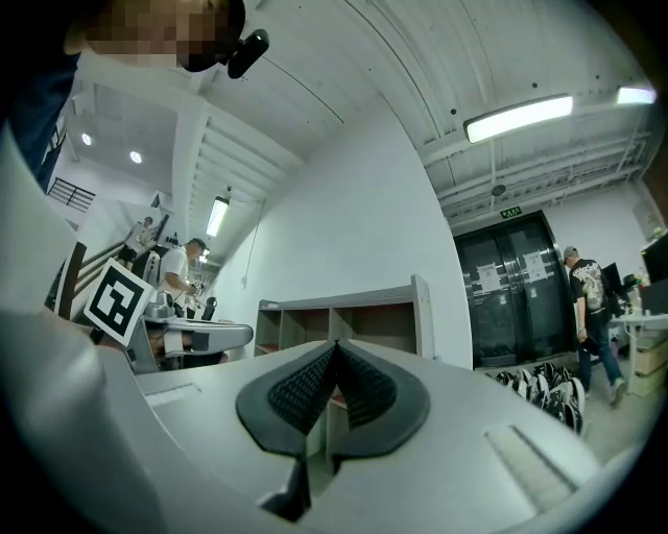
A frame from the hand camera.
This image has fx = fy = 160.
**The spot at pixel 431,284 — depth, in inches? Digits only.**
16.0

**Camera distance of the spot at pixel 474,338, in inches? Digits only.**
76.6

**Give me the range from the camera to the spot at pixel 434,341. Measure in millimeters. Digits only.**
346

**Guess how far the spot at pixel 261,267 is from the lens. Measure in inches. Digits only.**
53.9

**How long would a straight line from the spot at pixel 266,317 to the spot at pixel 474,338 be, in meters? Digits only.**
3.004

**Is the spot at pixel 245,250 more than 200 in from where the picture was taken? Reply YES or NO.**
NO

